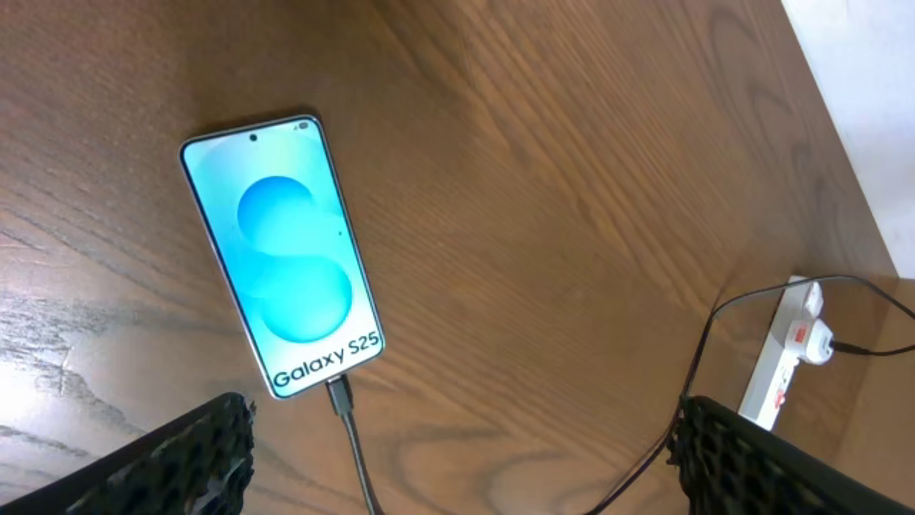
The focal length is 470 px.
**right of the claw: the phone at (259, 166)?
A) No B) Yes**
A

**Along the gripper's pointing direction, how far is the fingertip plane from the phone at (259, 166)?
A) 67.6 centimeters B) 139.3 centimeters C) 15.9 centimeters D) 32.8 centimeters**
C

